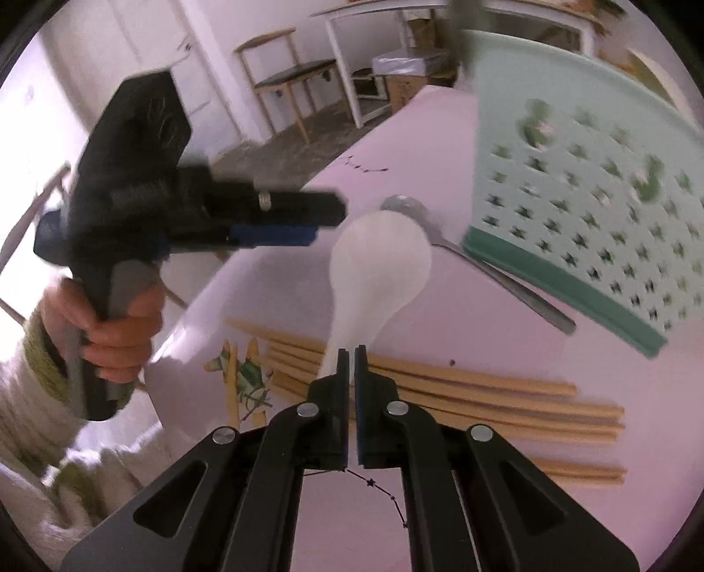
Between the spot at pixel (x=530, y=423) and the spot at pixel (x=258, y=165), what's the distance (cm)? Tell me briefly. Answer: ~164.9 cm
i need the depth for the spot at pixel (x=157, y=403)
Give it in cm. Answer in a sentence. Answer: It's 19.0 cm away.
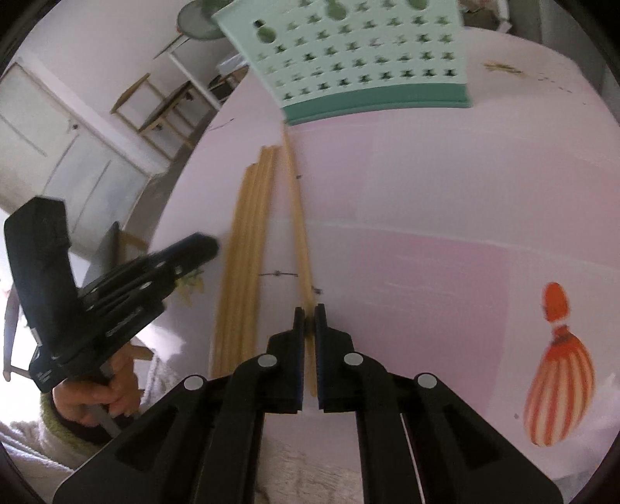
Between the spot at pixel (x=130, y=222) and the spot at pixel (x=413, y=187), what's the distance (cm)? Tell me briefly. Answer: ~200.8 cm
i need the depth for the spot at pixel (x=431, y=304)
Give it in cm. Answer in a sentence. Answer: It's 10.8 cm away.
